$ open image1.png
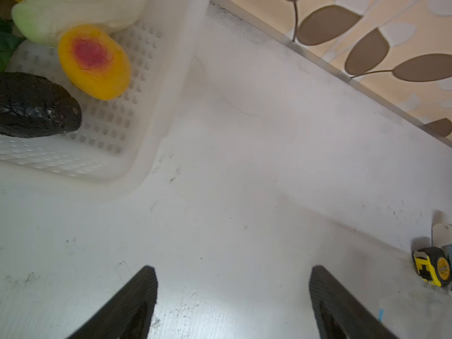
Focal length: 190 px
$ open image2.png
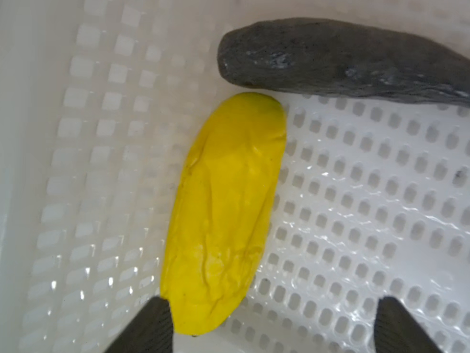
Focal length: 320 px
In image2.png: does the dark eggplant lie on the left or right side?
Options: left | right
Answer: right
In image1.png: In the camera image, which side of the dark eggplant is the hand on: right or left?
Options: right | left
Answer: right
